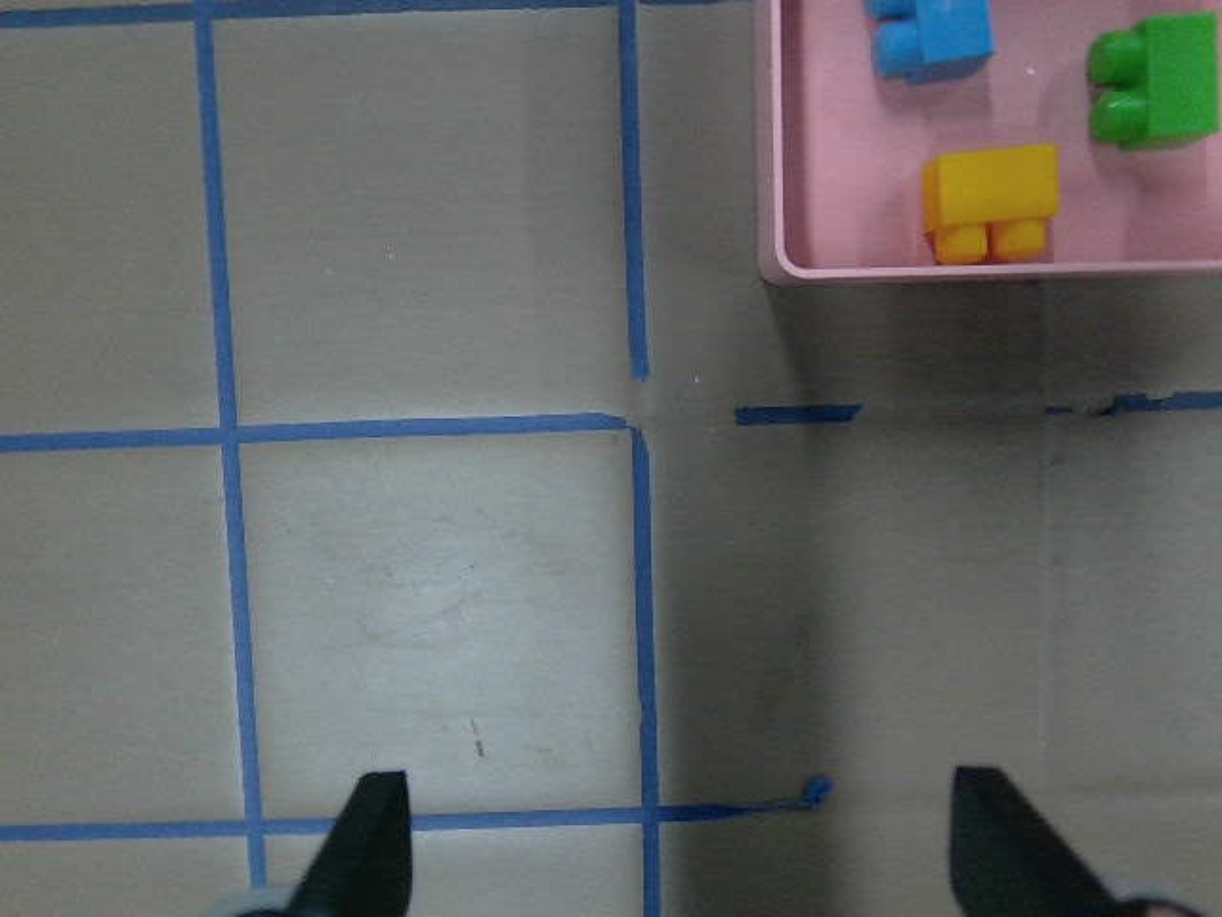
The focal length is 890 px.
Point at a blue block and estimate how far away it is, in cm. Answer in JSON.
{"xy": [927, 39], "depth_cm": 46.6}
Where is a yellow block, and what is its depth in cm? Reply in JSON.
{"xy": [990, 199], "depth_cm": 47.2}
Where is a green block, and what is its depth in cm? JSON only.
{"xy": [1156, 65], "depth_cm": 46.7}
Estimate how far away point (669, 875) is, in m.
0.537
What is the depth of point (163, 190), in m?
0.506
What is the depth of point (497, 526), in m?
0.521
